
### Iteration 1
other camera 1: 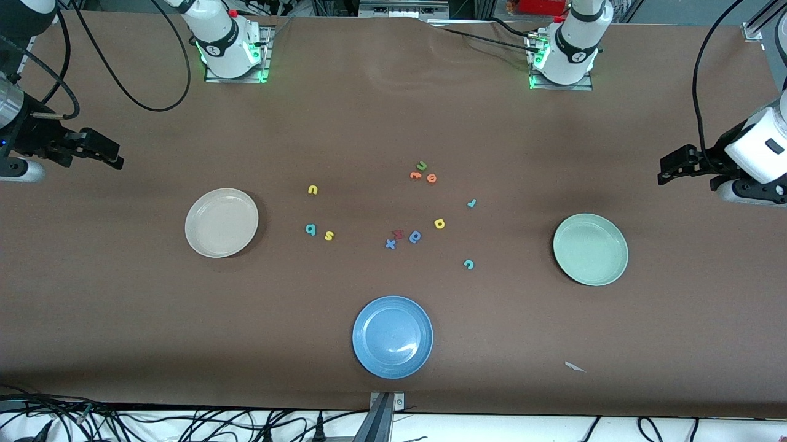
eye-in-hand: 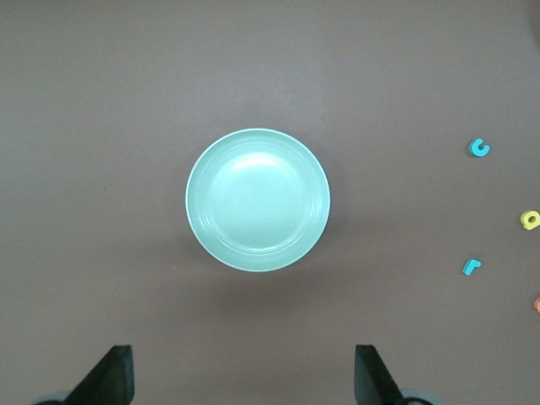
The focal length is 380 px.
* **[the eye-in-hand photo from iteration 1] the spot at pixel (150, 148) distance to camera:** 529 mm.

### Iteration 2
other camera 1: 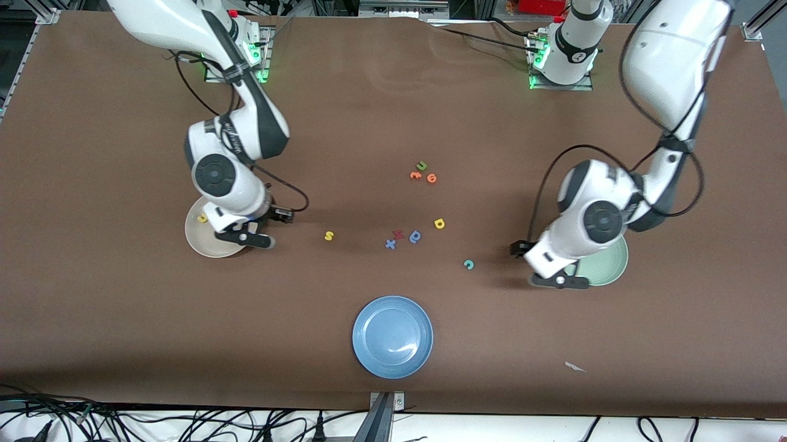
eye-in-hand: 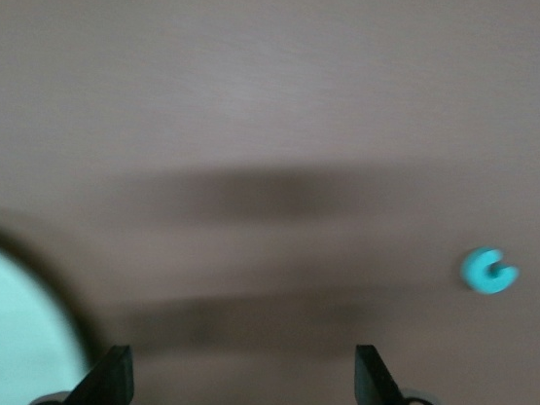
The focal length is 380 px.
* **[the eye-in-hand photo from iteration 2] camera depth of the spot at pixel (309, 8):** 193 mm.
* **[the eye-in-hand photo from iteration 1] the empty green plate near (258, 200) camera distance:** 532 mm.
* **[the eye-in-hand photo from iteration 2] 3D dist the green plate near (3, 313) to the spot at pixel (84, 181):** 86 mm.
